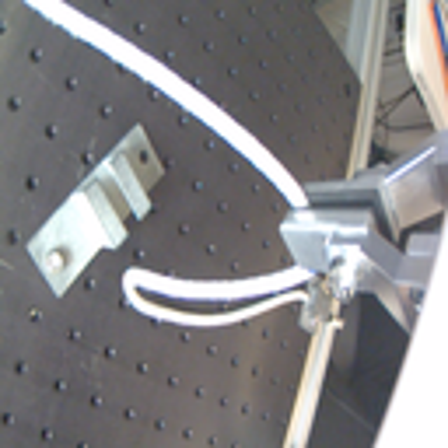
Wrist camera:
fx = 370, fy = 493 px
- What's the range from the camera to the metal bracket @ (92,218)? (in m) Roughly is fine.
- ~0.19 m
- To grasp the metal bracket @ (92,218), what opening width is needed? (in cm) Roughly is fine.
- ~3 cm
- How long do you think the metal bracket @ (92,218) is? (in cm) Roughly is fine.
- ~9 cm
